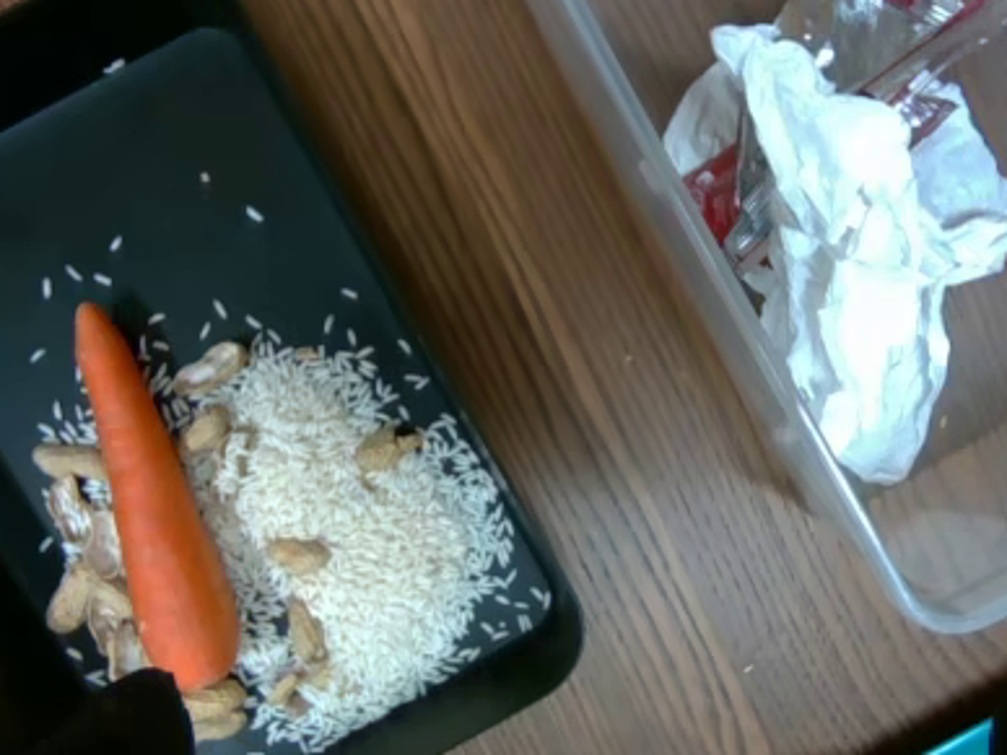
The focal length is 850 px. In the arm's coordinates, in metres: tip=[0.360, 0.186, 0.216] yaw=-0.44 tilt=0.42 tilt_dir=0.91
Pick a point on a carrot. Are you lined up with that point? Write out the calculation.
Carrot: at (182, 598)
Where the gripper would land: (531, 484)
Error right in the picture ≈ -0.116 m
Error up in the picture ≈ -0.035 m
Picture right, in the arm's axes = (cos(yaw), sin(yaw)) = (cos(-0.44), sin(-0.44)) = (0.905, -0.426)
Picture up, in the arm's axes = (-sin(yaw), cos(yaw)) = (0.426, 0.905)
Move = error right * picture right + error up * picture up = -0.116 * (0.905, -0.426) + (-0.035) * (0.426, 0.905) = (-0.120, 0.018) m
Target = tip + move = (0.360, 0.186) + (-0.120, 0.018) = (0.240, 0.204) m
Distance to move = sqrt((-0.120)^2 + 0.018^2) = 0.121 m
Lined up (within 0.02 m)? 0.121 >= 0.02, so no
